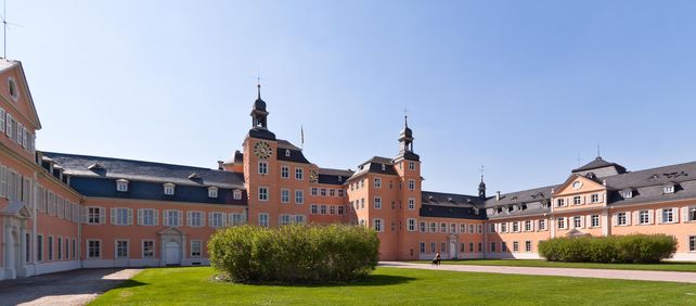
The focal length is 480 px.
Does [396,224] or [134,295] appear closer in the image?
[134,295]

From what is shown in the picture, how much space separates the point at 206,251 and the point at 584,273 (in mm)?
35842

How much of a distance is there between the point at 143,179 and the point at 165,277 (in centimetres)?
2402

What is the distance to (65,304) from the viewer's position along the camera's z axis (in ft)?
50.1

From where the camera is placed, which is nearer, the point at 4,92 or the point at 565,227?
the point at 4,92

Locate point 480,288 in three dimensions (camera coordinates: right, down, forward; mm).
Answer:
(5238, 5323, 19016)

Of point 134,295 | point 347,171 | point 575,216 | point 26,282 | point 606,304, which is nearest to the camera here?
point 606,304

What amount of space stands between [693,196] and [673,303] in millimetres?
38406

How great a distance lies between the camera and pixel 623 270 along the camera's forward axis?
30.4m

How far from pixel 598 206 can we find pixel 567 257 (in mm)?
10692

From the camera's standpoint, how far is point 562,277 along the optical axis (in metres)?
23.9

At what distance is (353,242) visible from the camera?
2331 cm

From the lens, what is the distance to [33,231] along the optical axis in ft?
93.9

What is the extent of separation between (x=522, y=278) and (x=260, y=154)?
35.9m

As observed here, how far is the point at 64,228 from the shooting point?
1467 inches

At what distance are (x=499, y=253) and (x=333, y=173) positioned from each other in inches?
1011

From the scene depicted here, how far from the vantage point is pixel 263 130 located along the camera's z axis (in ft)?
181

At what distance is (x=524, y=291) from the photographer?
690 inches

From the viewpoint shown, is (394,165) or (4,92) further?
(394,165)

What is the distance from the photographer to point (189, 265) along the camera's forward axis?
156ft

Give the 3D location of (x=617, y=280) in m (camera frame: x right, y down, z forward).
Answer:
(12.18, 5.76, 21.80)

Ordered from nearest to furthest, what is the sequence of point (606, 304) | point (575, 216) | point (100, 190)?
point (606, 304), point (100, 190), point (575, 216)

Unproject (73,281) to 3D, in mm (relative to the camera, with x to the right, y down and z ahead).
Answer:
(-14063, 6574, 24672)
